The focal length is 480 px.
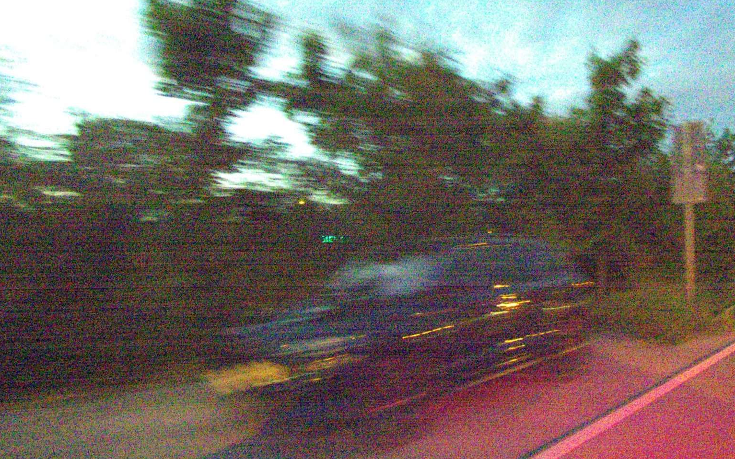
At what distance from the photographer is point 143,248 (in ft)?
22.7

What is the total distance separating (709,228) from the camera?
16869 mm

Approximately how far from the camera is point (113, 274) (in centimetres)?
734

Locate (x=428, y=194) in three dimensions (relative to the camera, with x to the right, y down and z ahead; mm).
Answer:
(1192, -650, 9255)

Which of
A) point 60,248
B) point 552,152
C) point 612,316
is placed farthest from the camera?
point 552,152

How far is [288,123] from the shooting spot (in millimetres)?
8698

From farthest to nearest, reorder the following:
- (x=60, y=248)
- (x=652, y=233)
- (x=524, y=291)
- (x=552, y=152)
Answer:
(x=652, y=233) > (x=552, y=152) > (x=60, y=248) > (x=524, y=291)

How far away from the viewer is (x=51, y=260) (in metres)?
6.79

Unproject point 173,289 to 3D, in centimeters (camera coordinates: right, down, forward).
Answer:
(-275, 82, 681)

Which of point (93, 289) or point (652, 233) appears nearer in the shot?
point (93, 289)

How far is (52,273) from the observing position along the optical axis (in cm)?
676

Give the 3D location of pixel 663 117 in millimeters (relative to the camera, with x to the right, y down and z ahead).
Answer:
(7715, -2825, 12283)

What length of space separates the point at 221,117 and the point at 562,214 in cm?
949

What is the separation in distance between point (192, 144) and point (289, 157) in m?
3.53

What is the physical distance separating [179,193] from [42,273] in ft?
6.66

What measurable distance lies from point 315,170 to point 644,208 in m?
12.1

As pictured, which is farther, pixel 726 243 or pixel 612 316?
pixel 726 243

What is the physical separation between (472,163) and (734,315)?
5.49 metres

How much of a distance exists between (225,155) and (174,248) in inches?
62.6

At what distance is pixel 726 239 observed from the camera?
1749 cm

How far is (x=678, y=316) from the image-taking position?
805 centimetres

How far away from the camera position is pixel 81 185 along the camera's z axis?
7.99 m

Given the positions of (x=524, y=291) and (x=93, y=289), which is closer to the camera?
(x=524, y=291)
